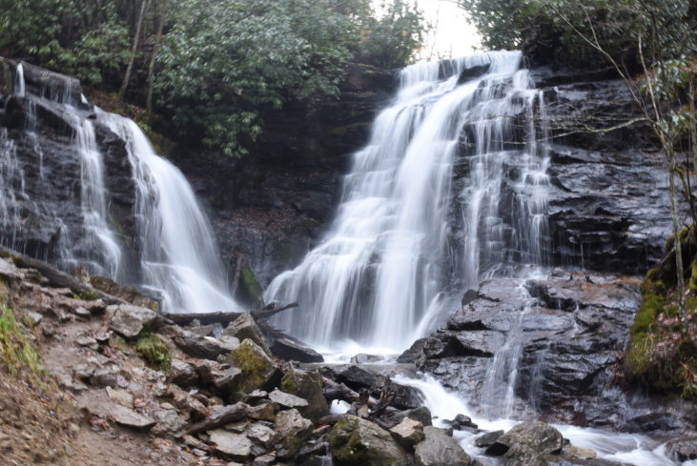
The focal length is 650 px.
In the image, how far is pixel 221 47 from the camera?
56.5ft

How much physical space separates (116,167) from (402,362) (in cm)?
742

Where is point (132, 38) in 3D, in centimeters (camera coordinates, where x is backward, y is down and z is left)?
(-1890, -543, 600)

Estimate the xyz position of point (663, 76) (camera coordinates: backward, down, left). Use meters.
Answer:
(-9.71, -2.40, -4.83)

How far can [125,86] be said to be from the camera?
17.4 metres

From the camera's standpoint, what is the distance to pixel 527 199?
45.0 feet

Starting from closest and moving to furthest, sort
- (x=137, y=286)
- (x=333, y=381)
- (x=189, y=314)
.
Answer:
(x=333, y=381), (x=189, y=314), (x=137, y=286)

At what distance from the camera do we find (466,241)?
1412 centimetres

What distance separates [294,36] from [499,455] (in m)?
13.3

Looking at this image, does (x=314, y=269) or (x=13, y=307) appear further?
(x=314, y=269)

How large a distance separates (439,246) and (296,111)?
668cm

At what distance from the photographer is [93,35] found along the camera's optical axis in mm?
17420

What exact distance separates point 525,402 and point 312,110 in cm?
1200

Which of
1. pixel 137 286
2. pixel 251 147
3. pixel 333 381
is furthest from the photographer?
pixel 251 147

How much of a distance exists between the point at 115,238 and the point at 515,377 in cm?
821

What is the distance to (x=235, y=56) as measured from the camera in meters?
17.4

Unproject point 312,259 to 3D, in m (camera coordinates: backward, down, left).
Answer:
(-16.01, 0.65, 0.86)

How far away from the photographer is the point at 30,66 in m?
14.3

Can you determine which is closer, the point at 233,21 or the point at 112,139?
the point at 112,139

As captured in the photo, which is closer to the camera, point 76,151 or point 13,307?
point 13,307

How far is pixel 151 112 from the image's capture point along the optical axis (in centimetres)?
1759

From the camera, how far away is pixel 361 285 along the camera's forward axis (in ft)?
48.0

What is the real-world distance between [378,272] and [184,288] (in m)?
4.13
